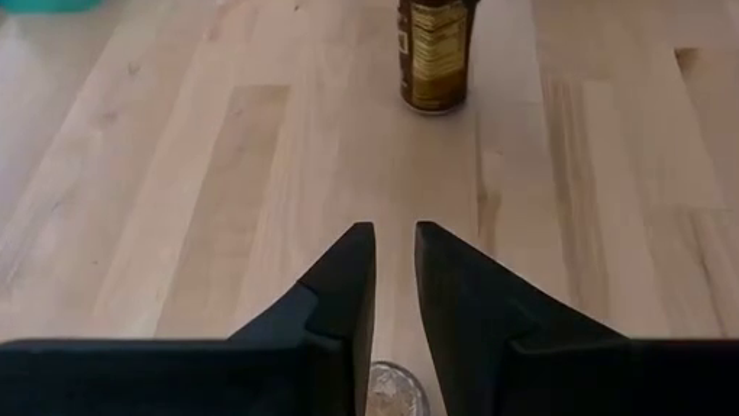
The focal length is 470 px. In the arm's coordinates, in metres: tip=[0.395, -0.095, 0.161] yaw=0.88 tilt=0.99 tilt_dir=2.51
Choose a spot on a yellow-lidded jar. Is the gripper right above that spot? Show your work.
Yellow-lidded jar: at (433, 21)
Spot straight below the gripper: (398, 391)
Offset right in the image: about 0.034 m
Offset up in the image: about 0.174 m
Image right, in the arm's axes = (cos(yaw), sin(yaw)) = (cos(0.88), sin(0.88)) = (0.637, 0.771)
Image up, in the arm's axes = (-sin(yaw), cos(yaw)) = (-0.771, 0.637)
Move = offset right * image right + offset up * image up = 0.034 * (0.637, 0.771) + 0.174 * (-0.771, 0.637) = (-0.112, 0.137) m
Target = tip + move = (0.395, -0.095) + (-0.112, 0.137) = (0.283, 0.042) m
Distance to move = sqrt((-0.112)^2 + 0.137^2) = 0.177 m
Lined up (within 0.02 m)? 0.177 >= 0.02, so no
